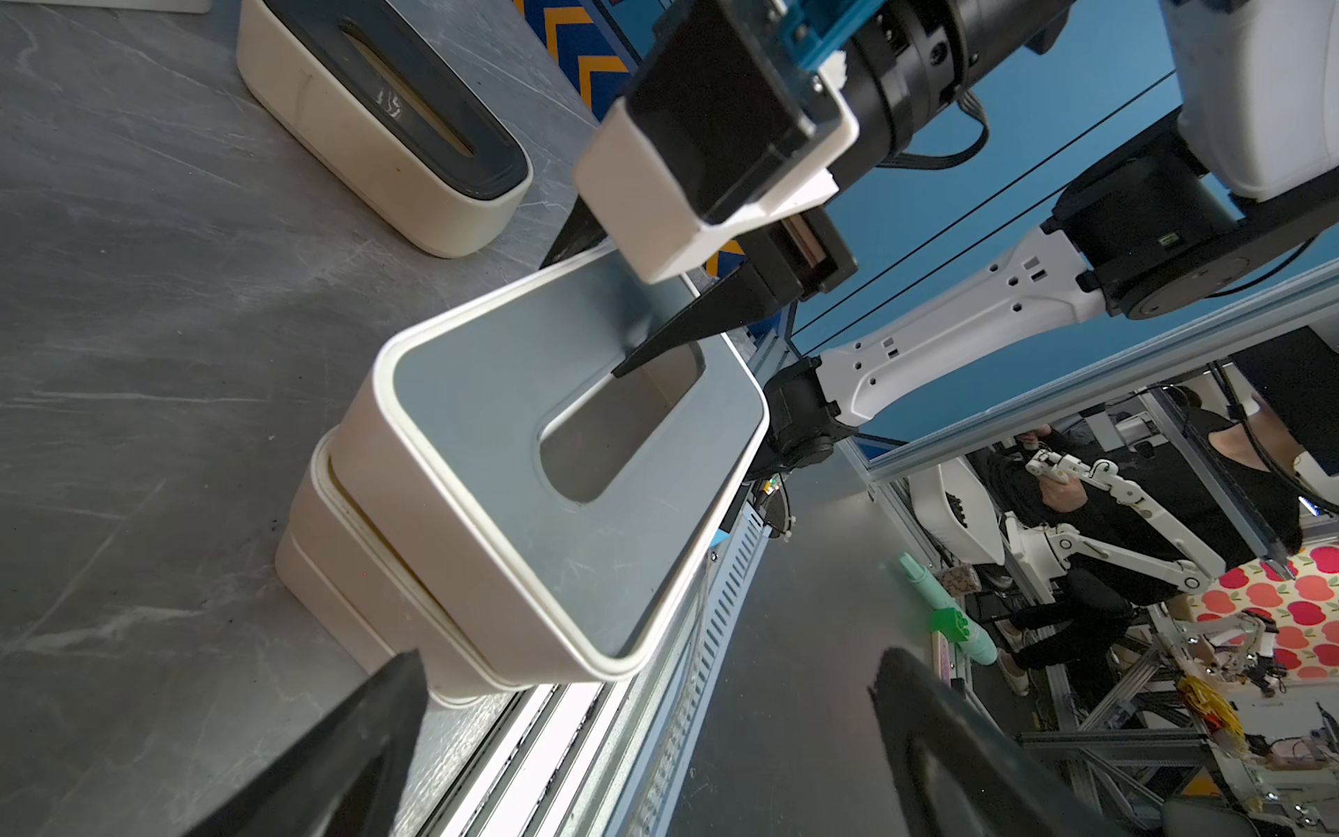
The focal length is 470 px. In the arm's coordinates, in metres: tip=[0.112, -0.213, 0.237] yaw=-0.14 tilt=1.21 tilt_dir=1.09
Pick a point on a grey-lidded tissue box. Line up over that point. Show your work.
Grey-lidded tissue box: at (492, 405)
Where the gripper would land: (359, 728)
Offset right in the image: about -0.030 m, after correcting for the viewing angle (in raw pixels, the point is right of the landing spot)
Offset up in the image: about 0.075 m
Image right, in the arm's axes = (cos(yaw), sin(yaw)) = (cos(-0.14), sin(-0.14)) = (0.990, -0.140)
Image up, in the arm's axes = (-sin(yaw), cos(yaw)) = (0.140, 0.990)
Move = offset right * image right + offset up * image up = -0.030 * (0.990, -0.140) + 0.075 * (0.140, 0.990) = (-0.019, 0.078) m
Target = tip + move = (0.112, -0.213) + (-0.019, 0.078) = (0.093, -0.135) m
Distance to move = sqrt((-0.019)^2 + 0.078^2) = 0.080 m
Already lined up (within 0.02 m)? 0.080 >= 0.02, so no
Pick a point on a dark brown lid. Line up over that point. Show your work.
Dark brown lid: at (444, 144)
Where the gripper would land: (359, 728)
Offset right in the image: about -0.071 m, after correcting for the viewing angle (in raw pixels, the point is right of the landing spot)
Offset up in the image: about 0.344 m
Image right, in the arm's axes = (cos(yaw), sin(yaw)) = (cos(-0.14), sin(-0.14)) = (0.990, -0.140)
Image up, in the arm's axes = (-sin(yaw), cos(yaw)) = (0.140, 0.990)
Move = offset right * image right + offset up * image up = -0.071 * (0.990, -0.140) + 0.344 * (0.140, 0.990) = (-0.022, 0.350) m
Target = tip + move = (0.112, -0.213) + (-0.022, 0.350) = (0.090, 0.137) m
Distance to move = sqrt((-0.022)^2 + 0.350^2) = 0.351 m
Already lined up (within 0.02 m)? 0.351 >= 0.02, so no
